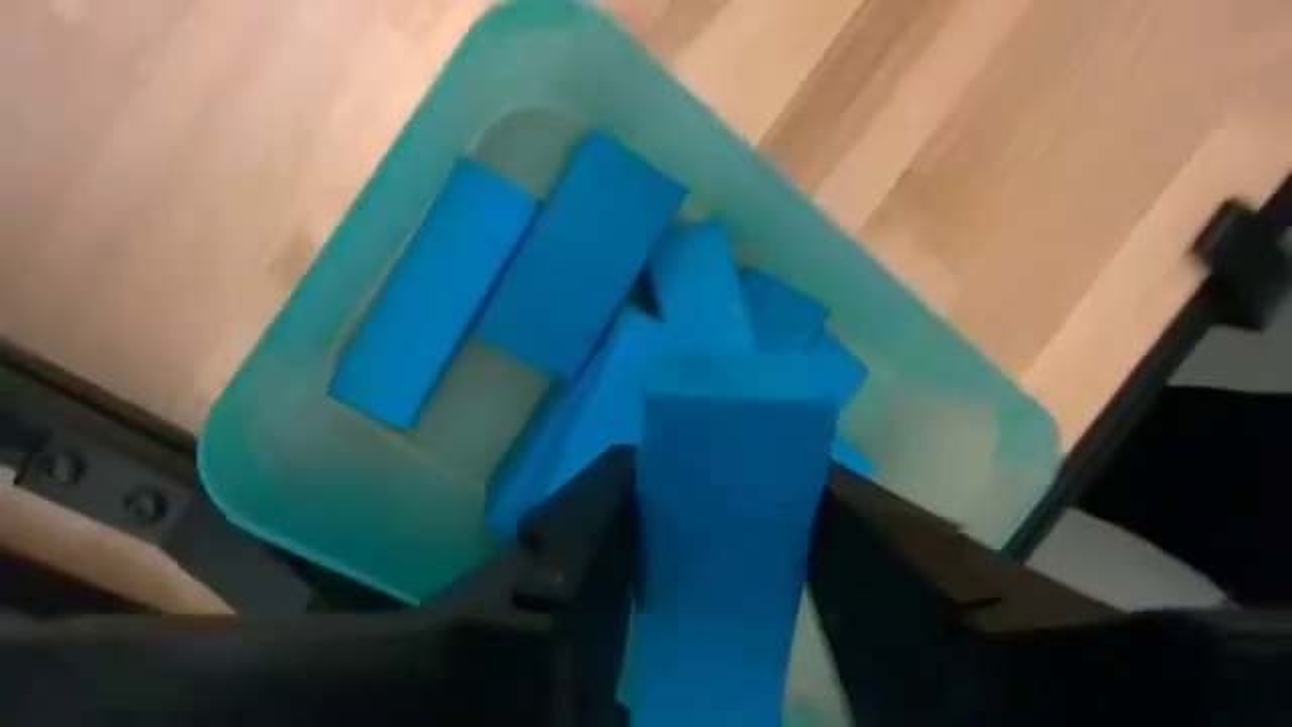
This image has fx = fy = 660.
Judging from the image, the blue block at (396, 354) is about 2.9 inches long.
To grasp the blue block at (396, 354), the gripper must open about 0.9 inches.
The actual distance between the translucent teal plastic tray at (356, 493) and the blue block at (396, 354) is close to 1.5 inches.
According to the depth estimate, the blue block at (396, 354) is 7.0 inches from the camera.
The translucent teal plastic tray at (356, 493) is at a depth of 6.7 inches.
